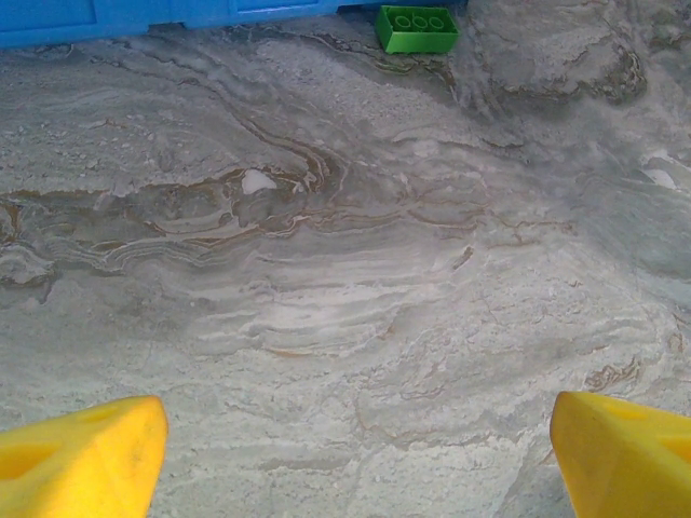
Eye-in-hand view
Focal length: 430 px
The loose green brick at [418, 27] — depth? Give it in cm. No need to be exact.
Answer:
I'd estimate 35 centimeters.
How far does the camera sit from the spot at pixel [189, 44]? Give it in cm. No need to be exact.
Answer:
It's about 31 centimeters away.
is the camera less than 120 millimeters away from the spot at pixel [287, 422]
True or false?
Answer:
False
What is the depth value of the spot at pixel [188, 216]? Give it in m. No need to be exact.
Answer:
Around 0.25 meters.
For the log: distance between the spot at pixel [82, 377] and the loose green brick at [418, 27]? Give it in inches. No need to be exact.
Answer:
Approximately 14 inches.
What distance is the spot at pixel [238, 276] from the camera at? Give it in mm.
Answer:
The depth is 247 millimeters.
